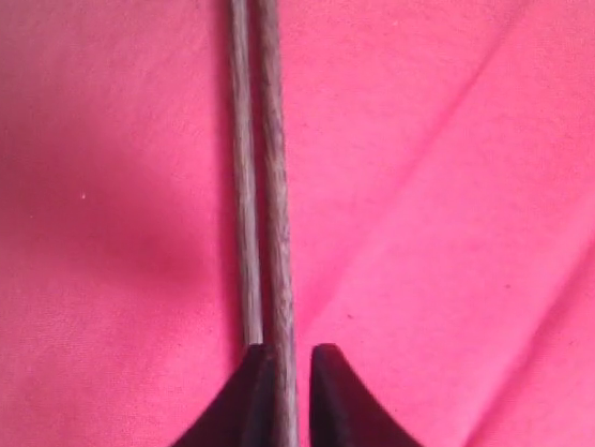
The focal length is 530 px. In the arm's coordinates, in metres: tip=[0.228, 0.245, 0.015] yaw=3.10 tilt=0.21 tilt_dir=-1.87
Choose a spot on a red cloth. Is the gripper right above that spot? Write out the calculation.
Red cloth: at (461, 134)
Where the gripper would land: (281, 339)
Error right in the image ≈ 0.048 m
Error up in the image ≈ 0.057 m
Image right, in the arm's axes = (cos(yaw), sin(yaw)) = (cos(3.10), sin(3.10)) = (-0.999, 0.042)
Image up, in the arm's axes = (-sin(yaw), cos(yaw)) = (-0.042, -0.999)
Move = error right · image right + error up · image up = 0.048 · (-0.999, 0.042) + 0.057 · (-0.042, -0.999) = (-0.050, -0.055) m
New position = tip + move = (0.228, 0.245) + (-0.050, -0.055) = (0.178, 0.190) m
Distance to move = √((-0.050)² + (-0.055)²) = 0.074 m
Lined up (within 0.02 m)? 0.074 ≥ 0.02, so no
